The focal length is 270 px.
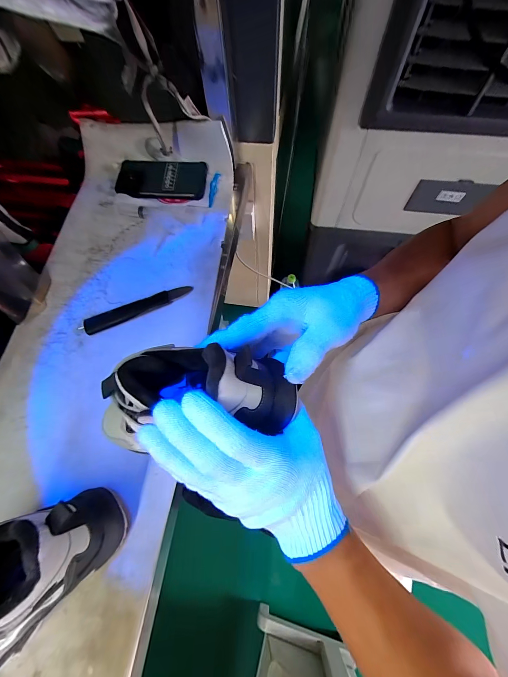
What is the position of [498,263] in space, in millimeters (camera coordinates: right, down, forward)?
(191, -59, 210)

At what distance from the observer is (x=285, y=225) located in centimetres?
114.2

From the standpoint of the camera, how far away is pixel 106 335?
0.414m

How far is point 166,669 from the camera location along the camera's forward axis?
0.825 metres

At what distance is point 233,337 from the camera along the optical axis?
10.19 inches

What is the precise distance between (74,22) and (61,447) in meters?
0.478

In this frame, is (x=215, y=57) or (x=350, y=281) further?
(x=215, y=57)

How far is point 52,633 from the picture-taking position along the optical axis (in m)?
0.290

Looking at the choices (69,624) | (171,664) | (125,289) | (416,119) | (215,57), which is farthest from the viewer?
(171,664)

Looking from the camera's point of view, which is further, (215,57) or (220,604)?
(220,604)

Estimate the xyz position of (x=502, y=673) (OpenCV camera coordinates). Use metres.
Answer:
(0.179, 0.240, 0.193)

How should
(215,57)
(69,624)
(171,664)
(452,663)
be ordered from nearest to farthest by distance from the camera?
(452,663)
(69,624)
(215,57)
(171,664)

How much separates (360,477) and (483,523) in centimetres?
10.0

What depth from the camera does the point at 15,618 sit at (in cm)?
21.5

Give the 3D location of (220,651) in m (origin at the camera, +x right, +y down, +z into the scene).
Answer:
(-0.107, 0.987, 0.850)

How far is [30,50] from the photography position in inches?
15.57

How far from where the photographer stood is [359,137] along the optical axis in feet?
1.818

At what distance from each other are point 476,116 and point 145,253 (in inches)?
25.43

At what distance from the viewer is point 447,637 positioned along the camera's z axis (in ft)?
0.770

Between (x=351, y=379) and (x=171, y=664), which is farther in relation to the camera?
(x=171, y=664)

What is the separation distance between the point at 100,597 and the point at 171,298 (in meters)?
0.377

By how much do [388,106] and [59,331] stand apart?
685 mm

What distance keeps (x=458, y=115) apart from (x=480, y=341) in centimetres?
52.8
